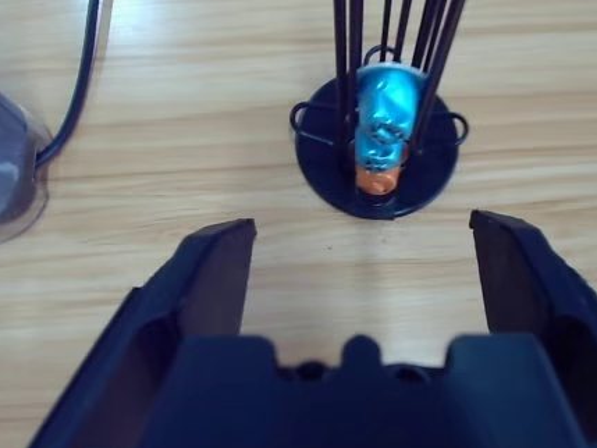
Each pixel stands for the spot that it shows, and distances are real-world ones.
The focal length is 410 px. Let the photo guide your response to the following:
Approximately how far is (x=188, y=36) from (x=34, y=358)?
236mm

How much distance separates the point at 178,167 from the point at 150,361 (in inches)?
9.12

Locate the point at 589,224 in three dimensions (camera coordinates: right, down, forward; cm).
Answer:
(19.4, 0.0, 25.0)

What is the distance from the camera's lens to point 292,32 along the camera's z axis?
31.7 centimetres

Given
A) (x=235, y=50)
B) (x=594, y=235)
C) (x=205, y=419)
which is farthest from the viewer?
(x=235, y=50)

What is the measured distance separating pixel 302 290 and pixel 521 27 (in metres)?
0.257

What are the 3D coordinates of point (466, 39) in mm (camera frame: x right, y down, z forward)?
(126, -139, 300)

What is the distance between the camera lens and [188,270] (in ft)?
0.290

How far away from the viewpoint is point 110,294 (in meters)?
0.274

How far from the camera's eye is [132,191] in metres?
0.293

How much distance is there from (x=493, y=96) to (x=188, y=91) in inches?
8.55

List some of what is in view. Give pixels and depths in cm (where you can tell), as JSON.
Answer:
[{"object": "crumpled blue capsule", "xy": [386, 118], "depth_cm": 18.1}, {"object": "black cable", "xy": [92, 14]}]

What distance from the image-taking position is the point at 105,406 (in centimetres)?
6.6

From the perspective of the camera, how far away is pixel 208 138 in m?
0.299

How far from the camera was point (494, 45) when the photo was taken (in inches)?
11.67

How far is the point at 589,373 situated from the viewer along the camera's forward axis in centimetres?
6.1

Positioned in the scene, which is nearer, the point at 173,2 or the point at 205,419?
the point at 205,419

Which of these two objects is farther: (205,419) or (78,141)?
(78,141)
